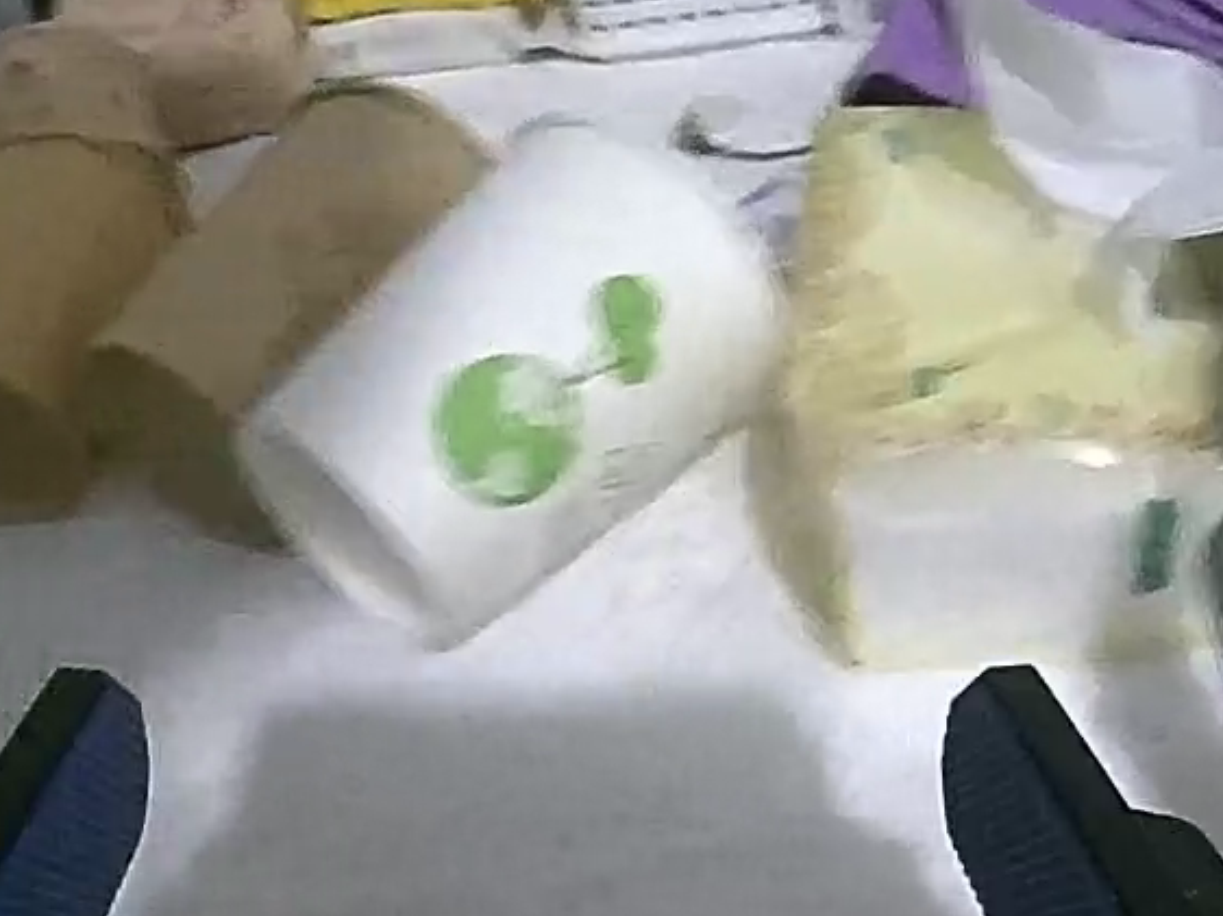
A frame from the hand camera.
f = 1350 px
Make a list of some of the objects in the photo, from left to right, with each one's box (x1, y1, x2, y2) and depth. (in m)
brown paper cup: [83, 87, 490, 546], 0.279 m
white paper cup: [237, 122, 779, 644], 0.227 m

